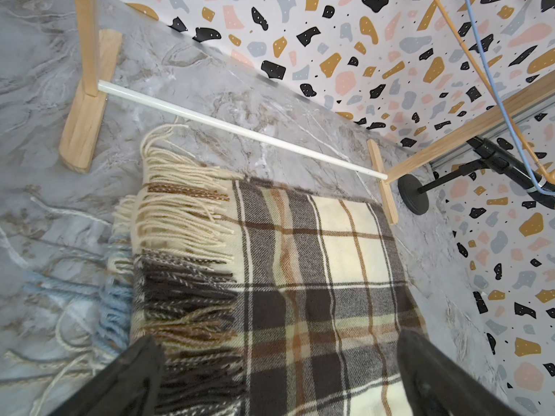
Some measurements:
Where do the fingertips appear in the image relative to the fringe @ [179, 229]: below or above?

Below.

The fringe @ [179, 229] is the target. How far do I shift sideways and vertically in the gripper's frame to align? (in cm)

Left by 10.7 cm, down by 4.9 cm.

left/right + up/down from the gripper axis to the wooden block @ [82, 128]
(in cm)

Left by 22.9 cm, up by 3.7 cm.

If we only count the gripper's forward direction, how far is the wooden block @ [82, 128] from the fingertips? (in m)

0.229 m.

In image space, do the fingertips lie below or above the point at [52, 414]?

Above.

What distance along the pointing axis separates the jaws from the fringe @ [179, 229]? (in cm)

15.9 cm.

